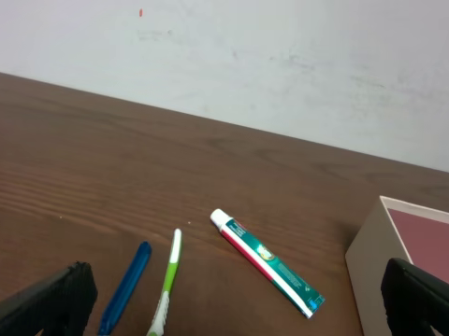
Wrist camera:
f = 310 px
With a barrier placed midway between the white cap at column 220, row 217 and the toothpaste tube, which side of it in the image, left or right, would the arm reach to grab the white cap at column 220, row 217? left
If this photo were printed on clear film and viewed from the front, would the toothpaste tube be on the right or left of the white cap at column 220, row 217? right
